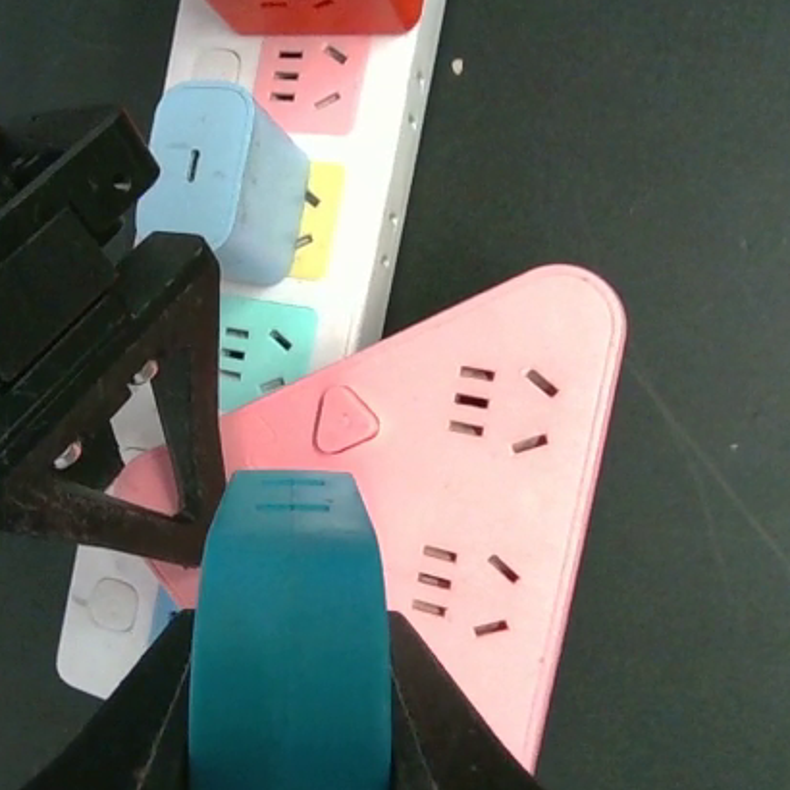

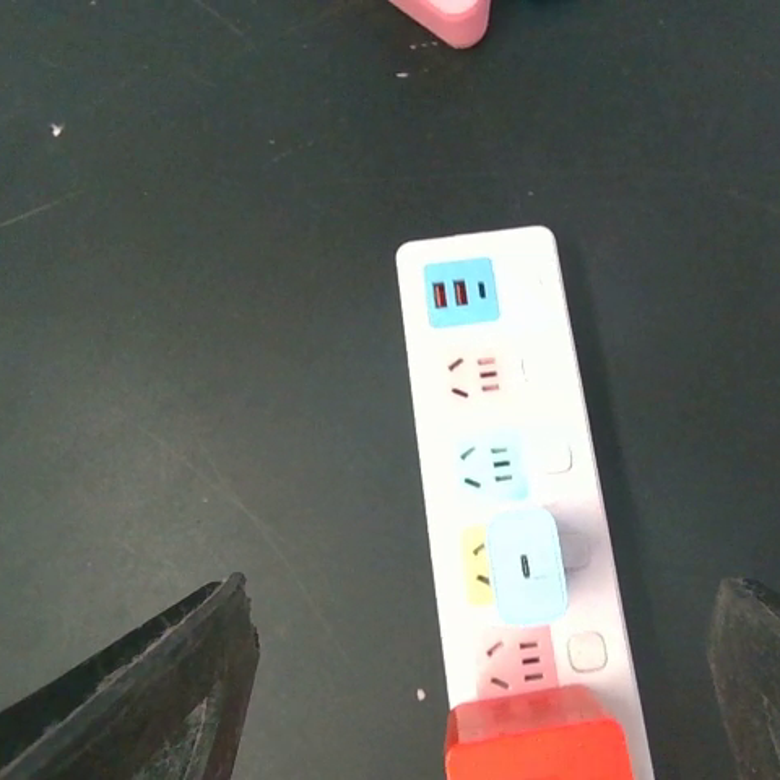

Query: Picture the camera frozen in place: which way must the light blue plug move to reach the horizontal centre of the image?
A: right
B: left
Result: B
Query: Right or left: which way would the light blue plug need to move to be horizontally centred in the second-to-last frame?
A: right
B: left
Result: A
